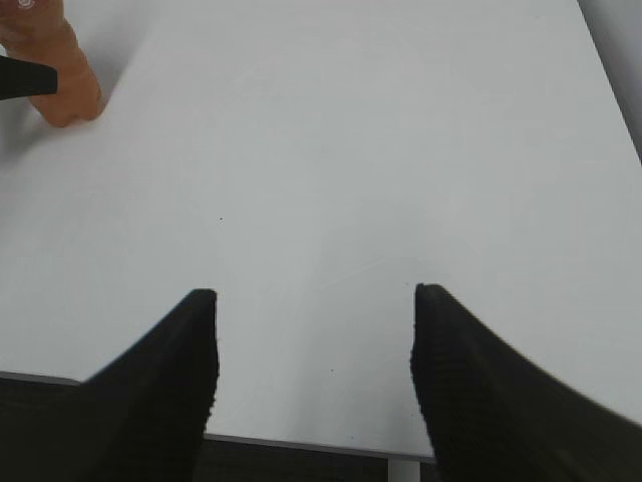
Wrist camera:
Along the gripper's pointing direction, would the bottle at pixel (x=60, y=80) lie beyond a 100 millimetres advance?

yes

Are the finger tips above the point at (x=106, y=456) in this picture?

Yes.

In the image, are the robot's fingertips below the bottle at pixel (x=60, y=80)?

Yes.

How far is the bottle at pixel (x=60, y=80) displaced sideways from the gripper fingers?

It comes to 0.212 metres to the left.

